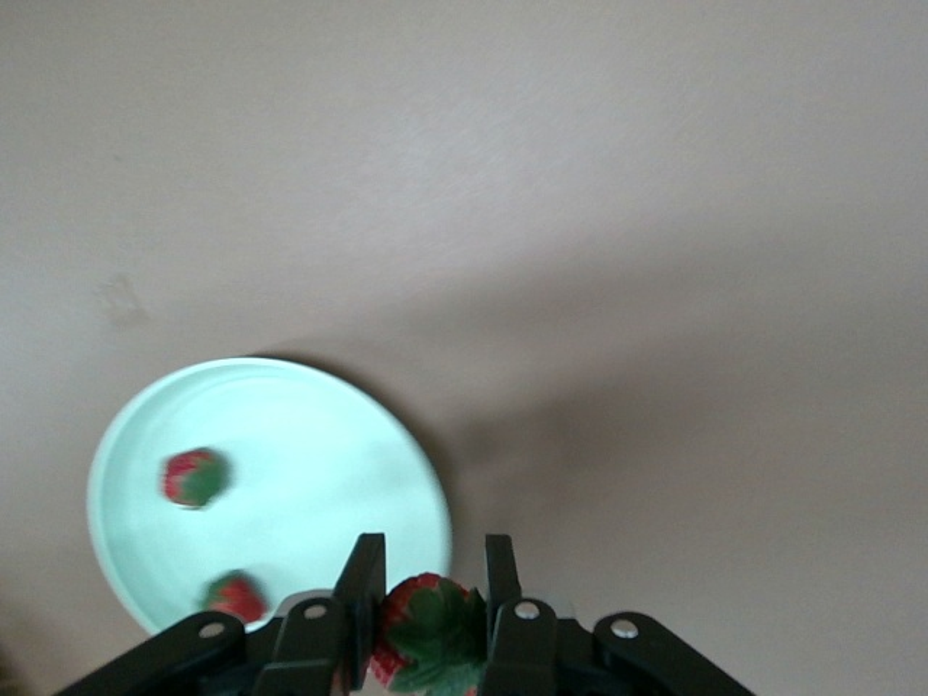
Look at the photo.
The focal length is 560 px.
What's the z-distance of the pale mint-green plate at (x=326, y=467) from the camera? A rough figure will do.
Approx. 0.31m.
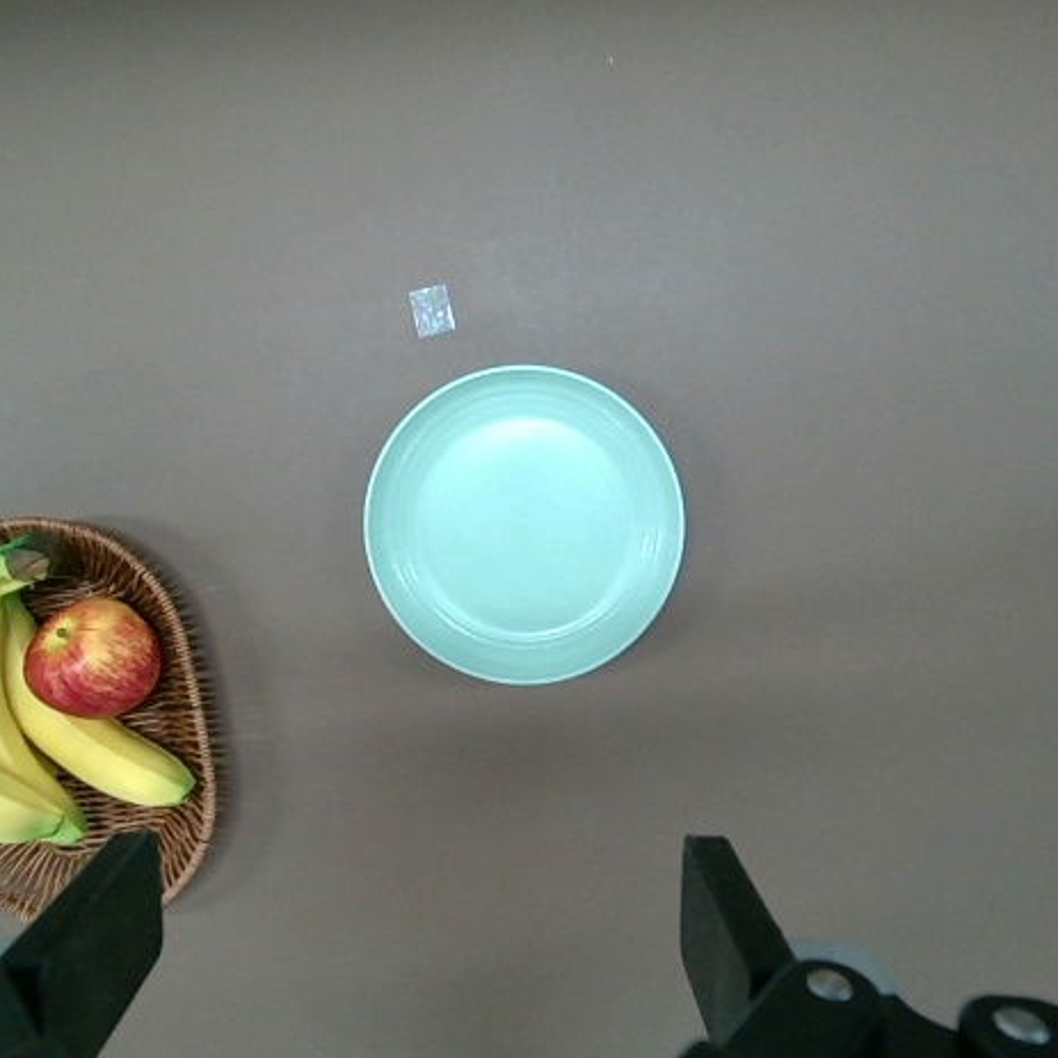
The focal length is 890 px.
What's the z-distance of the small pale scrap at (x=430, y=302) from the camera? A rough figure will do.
Approx. 0.56m.
